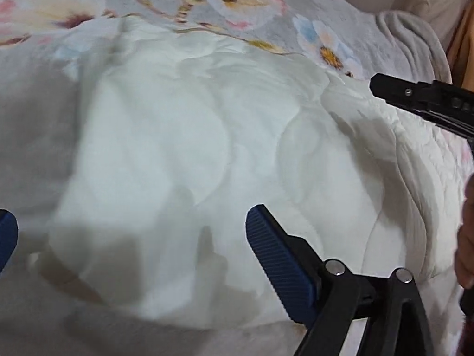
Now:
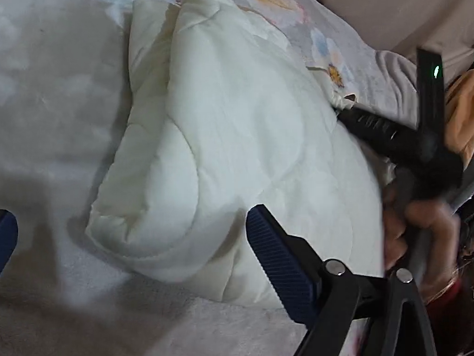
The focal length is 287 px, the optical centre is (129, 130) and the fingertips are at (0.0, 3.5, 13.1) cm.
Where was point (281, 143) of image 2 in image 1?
[196, 169]
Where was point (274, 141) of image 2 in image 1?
[186, 169]
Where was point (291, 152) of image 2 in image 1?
[212, 175]
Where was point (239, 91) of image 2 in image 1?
[141, 130]
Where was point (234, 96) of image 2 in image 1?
[137, 137]
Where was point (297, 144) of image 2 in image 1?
[219, 164]
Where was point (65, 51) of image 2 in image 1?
[25, 120]
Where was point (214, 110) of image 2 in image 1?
[111, 155]
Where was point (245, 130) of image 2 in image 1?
[149, 166]
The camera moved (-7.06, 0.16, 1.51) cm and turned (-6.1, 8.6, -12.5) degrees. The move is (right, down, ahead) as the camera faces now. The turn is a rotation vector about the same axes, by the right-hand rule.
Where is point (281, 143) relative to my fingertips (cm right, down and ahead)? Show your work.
Same point in image 1: (196, 169)
Lens distortion: too large to triangulate
Depth by eye: about 13.6 cm
Right of the camera: about 8.0 cm
Down from the camera: about 0.7 cm
From the fingertips = (right, down, depth) - fingertips = (8.0, 0.7, 13.6) - (0.0, 3.5, 13.1) = (8.0, -2.8, 0.5) cm
Would closing now pinch that exact spot? no
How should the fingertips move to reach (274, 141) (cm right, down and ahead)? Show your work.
Same point in image 1: (186, 169)
Lens distortion: too large to triangulate
Depth by eye: about 13.5 cm
Right of the camera: about 7.5 cm
Down from the camera: about 0.6 cm
From the fingertips = (right, down, depth) - fingertips = (7.5, 0.6, 13.5) - (0.0, 3.5, 13.1) = (7.5, -2.9, 0.4) cm
Would closing now pinch that exact spot? no
